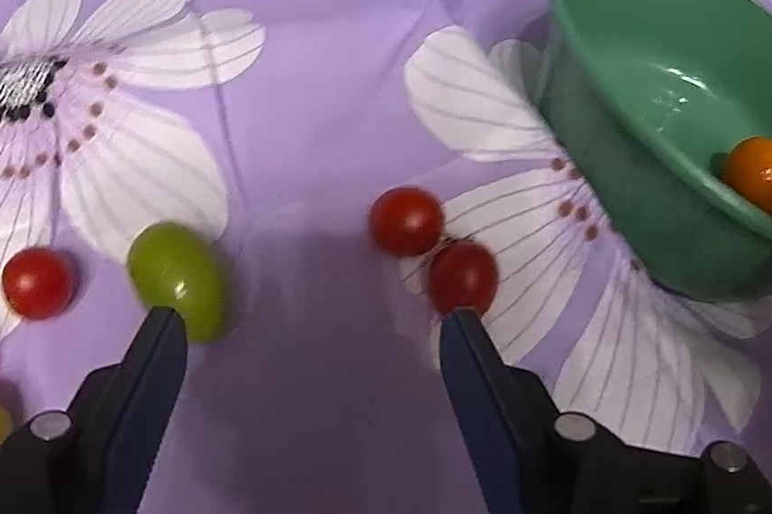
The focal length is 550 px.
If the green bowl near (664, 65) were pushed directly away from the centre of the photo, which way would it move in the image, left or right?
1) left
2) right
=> 2)
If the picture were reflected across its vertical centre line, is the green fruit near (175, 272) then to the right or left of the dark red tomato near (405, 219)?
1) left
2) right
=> 2)
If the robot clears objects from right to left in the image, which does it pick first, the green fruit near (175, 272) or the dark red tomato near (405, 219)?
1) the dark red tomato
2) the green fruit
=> 1)
